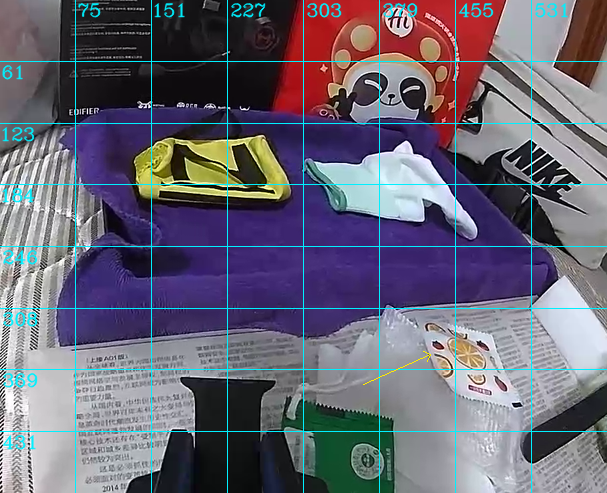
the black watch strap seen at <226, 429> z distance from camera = 10.5 centimetres.
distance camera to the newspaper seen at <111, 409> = 14.2 centimetres.
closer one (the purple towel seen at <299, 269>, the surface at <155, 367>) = The surface at <155, 367>.
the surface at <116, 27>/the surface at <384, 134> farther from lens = The surface at <384, 134>.
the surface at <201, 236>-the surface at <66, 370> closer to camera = The surface at <66, 370>.
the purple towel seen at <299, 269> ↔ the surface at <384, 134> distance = 26.7 centimetres.
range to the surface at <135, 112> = 29.6 centimetres.
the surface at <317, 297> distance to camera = 19.6 centimetres.
